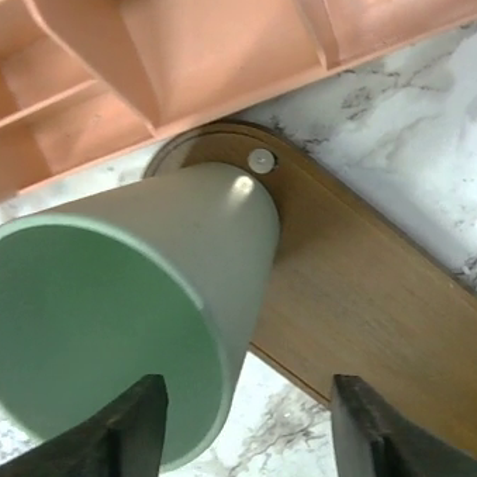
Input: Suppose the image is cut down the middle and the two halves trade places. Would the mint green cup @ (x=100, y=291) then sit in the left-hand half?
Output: No.
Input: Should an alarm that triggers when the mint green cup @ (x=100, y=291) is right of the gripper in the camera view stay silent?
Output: Yes.
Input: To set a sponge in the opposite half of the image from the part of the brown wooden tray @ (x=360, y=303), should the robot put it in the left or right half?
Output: Left.
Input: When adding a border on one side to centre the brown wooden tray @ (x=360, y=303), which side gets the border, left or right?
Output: Right.
